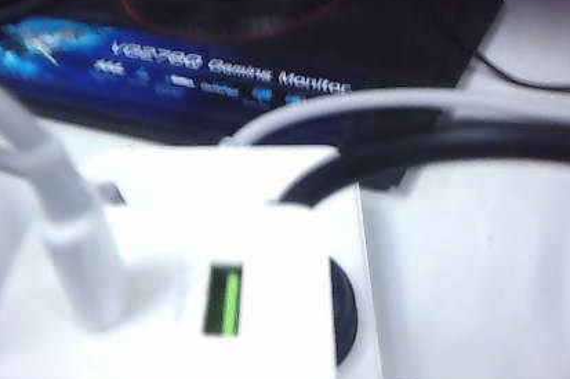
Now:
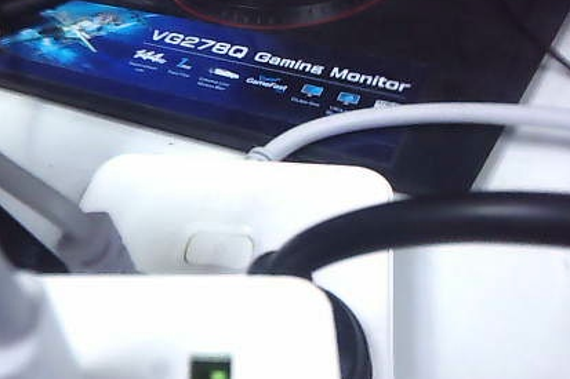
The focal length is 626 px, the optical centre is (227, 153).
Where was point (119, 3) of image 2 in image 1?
[78, 18]
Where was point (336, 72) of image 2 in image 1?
[283, 75]
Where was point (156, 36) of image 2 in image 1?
[115, 47]
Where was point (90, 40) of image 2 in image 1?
[51, 53]
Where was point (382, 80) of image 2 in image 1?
[326, 81]
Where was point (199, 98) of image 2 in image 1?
[157, 103]
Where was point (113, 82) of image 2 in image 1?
[75, 90]
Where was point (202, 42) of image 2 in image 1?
[158, 51]
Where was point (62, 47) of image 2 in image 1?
[25, 60]
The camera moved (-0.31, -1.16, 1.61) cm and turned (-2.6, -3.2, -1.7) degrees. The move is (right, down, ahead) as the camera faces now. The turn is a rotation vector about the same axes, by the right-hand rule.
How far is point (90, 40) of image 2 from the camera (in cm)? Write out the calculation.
Same point in image 1: (51, 53)
Lens distortion: small
With the camera's turn undone = (51, 53) rotated by (2.6, 3.2, 1.7) degrees = (90, 21)
Shift in y = 21 - 40 = -19 px
Pixels from centre = 21 - 153 = -132 px
Depth = (focal length · move down - pixels from centre · move ahead) / shift = (626 · (-1.16) - (-132) · 1.61) / (-19) = (-726.16 - (-212.52)) / (-19) = -513.64 / (-19) = 27.0 cm
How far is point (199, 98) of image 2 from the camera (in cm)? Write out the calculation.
Same point in image 1: (157, 103)
Lens distortion: small
With the camera's turn undone = (157, 103) rotated by (2.6, 3.2, 1.7) degrees = (194, 73)
Shift in y = 73 - 98 = -25 px
Pixels from centre = 73 - 153 = -80 px
Depth = (focal length · move down - pixels from centre · move ahead) / shift = (626 · (-1.16) - (-80) · 1.61) / (-25) = (-726.16 - (-128.8)) / (-25) = -597.36 / (-25) = 23.9 cm
